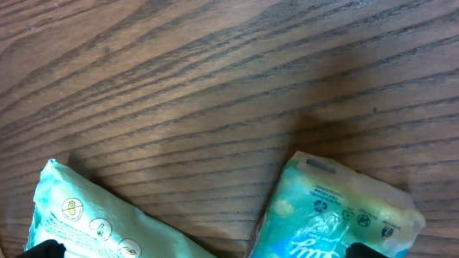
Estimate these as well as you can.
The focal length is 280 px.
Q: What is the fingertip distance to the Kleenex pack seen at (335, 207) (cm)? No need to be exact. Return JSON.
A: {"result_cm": 5}
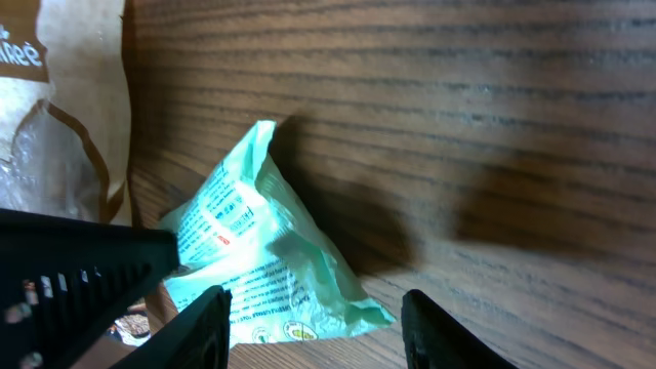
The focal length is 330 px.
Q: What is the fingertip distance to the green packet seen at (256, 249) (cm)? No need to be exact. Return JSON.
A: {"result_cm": 3}
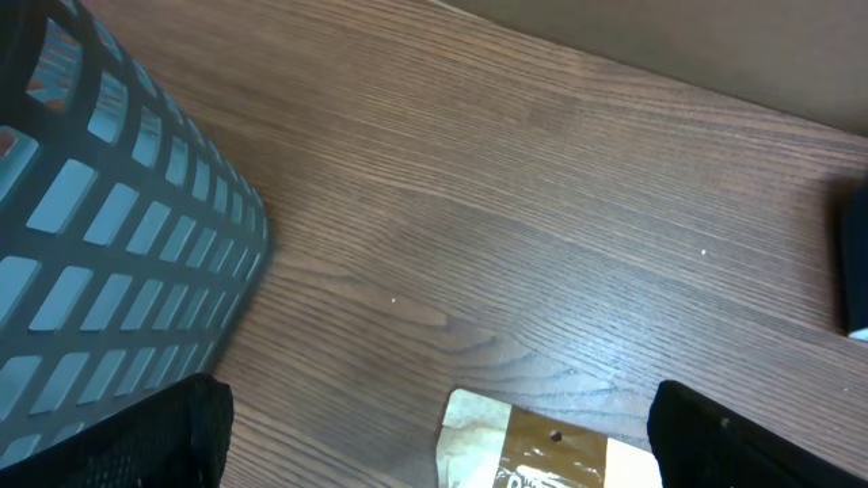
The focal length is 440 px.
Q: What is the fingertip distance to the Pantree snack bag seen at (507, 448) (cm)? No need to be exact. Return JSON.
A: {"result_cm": 23}
